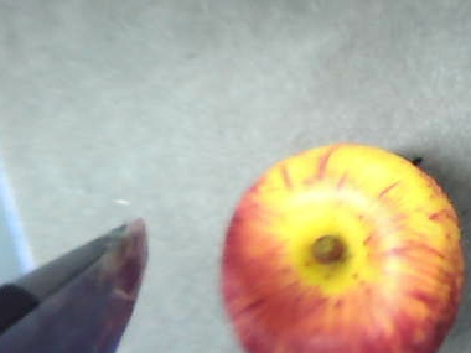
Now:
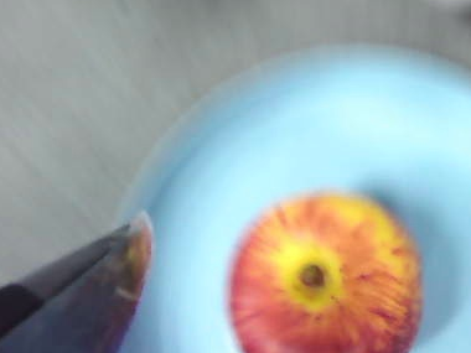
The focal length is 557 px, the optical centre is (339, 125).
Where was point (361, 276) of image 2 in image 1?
moved
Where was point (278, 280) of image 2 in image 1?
moved
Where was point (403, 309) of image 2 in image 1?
moved
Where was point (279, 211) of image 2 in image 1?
moved
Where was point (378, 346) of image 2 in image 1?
moved
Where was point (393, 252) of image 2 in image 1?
moved
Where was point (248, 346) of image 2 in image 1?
moved
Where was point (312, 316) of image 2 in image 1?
moved
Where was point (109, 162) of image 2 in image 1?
out of view
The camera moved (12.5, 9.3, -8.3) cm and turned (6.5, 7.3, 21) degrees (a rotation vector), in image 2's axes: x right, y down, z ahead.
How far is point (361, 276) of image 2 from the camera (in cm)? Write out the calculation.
Match in image 1: it moved, so can't triangulate
Depth by eye ≈ 17.4 cm
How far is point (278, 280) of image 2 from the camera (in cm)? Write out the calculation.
Match in image 1: it moved, so can't triangulate
Depth by eye ≈ 17.8 cm
